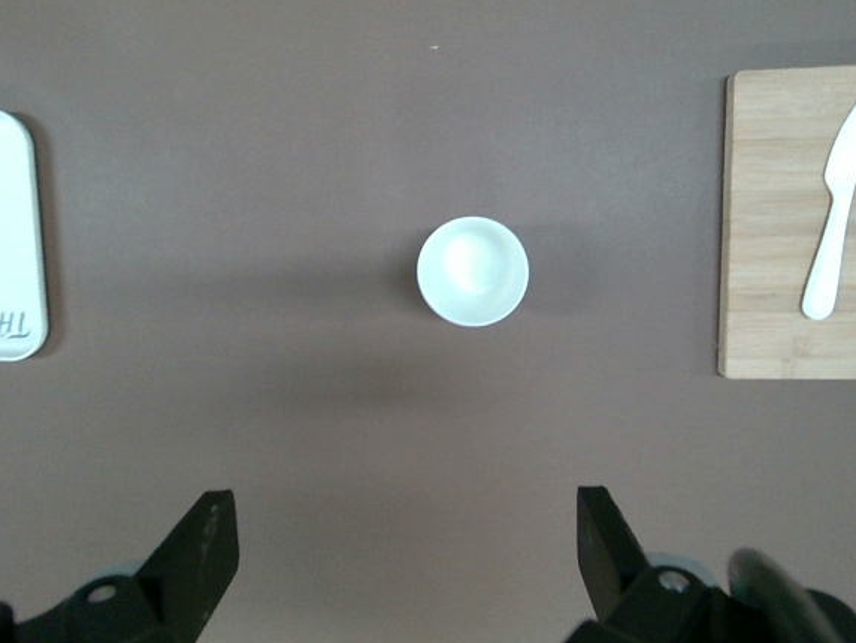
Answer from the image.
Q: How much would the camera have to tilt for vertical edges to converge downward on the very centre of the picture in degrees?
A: 12 degrees.
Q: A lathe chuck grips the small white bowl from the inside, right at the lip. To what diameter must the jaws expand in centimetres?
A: 6.9 cm.
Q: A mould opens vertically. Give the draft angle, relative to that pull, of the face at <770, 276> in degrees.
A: 89 degrees.
